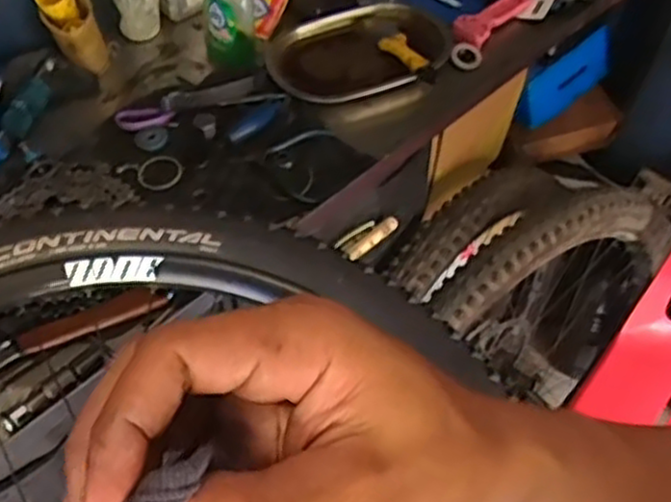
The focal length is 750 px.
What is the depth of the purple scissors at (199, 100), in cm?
87.6
